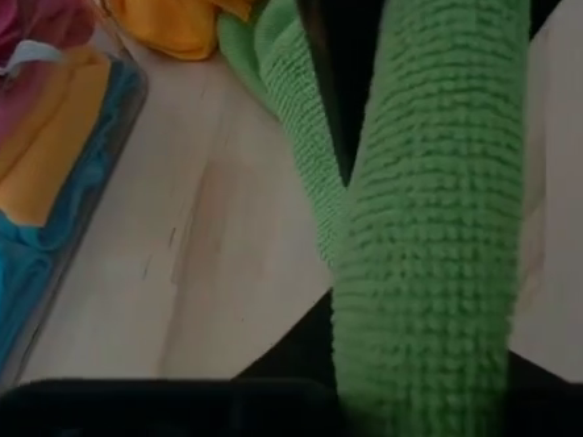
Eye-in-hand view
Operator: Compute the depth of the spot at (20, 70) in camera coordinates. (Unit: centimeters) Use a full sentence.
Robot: Relative to the camera, the spot at (20, 70) sits at a depth of 19.4 cm.
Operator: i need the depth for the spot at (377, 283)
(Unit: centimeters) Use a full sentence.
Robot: Seen from the camera, the spot at (377, 283) lies at a depth of 6.2 cm.
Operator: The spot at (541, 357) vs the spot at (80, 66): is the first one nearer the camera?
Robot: Yep
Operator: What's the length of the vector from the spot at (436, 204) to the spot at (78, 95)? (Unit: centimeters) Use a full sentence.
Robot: The straight-line distance between the spot at (436, 204) and the spot at (78, 95) is 22.3 cm.
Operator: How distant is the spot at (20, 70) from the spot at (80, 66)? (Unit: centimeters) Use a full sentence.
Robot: The 3D distance between the spot at (80, 66) and the spot at (20, 70) comes to 3.9 cm.
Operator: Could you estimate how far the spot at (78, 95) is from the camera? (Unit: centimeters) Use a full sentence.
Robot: The picture puts the spot at (78, 95) at a depth of 23.1 cm.
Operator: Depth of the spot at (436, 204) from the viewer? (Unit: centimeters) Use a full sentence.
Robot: The range from the camera to the spot at (436, 204) is 5.9 cm.
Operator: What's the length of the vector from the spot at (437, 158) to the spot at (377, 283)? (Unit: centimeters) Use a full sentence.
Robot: Taking depth into account, the spot at (437, 158) and the spot at (377, 283) are 2.0 cm apart.
